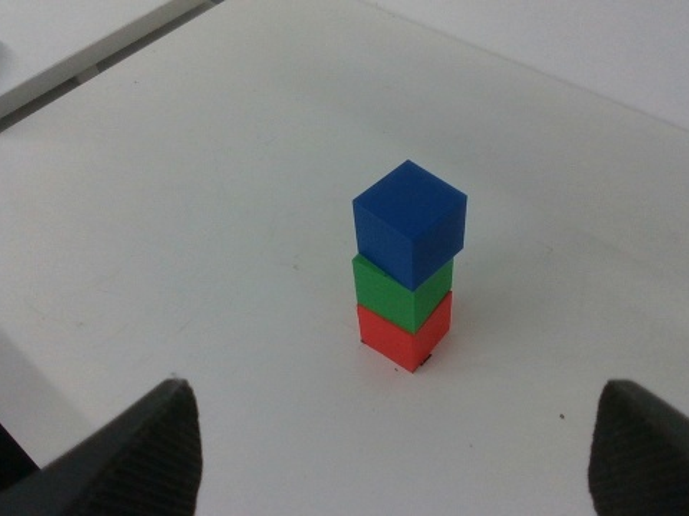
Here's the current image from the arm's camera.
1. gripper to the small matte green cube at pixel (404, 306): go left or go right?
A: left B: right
B
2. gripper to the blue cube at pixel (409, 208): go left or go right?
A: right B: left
A
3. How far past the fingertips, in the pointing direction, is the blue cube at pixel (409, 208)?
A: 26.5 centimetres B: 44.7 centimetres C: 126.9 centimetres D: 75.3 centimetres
A
